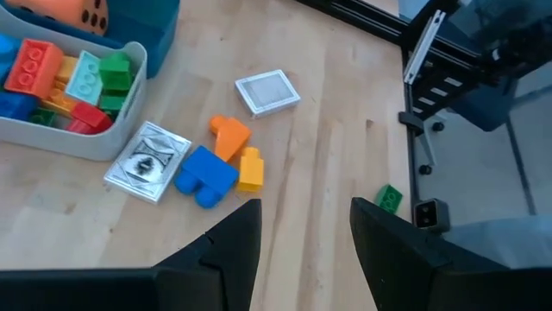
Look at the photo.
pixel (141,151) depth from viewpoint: 34 cm
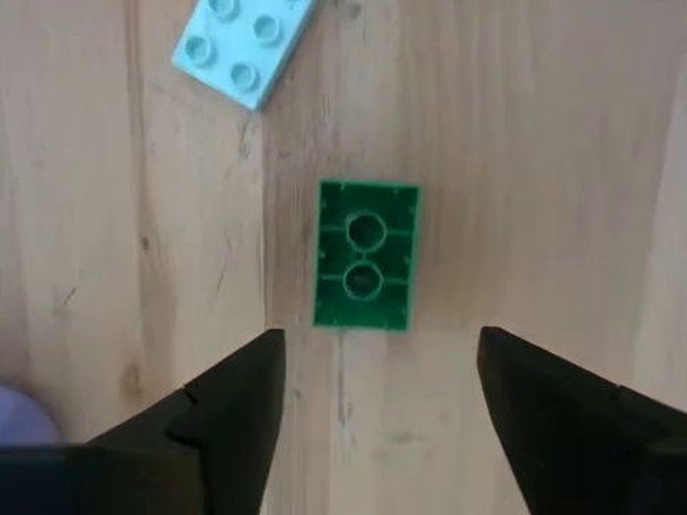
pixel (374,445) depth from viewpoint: 19 cm
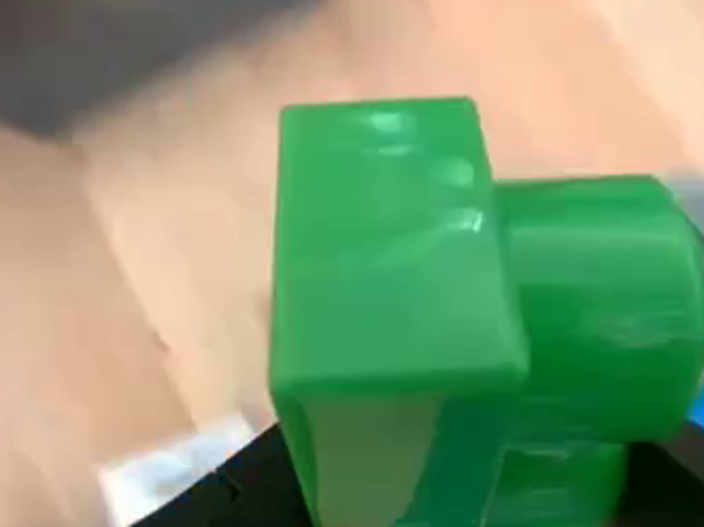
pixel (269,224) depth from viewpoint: 31 cm
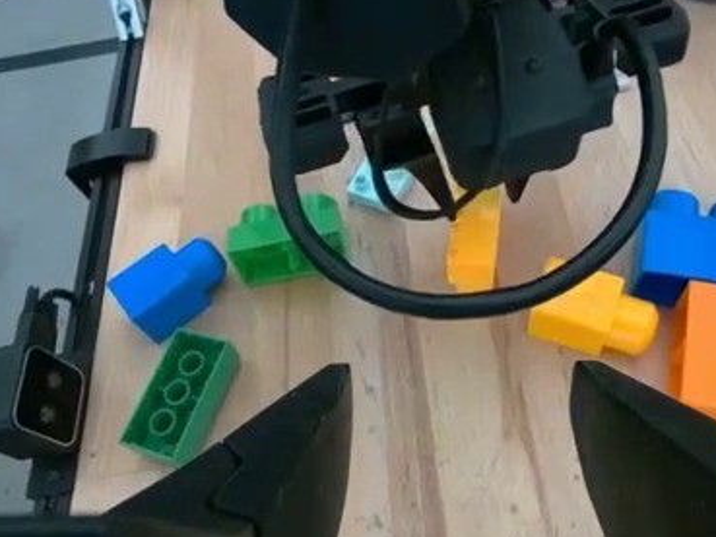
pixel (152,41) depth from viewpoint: 50 cm
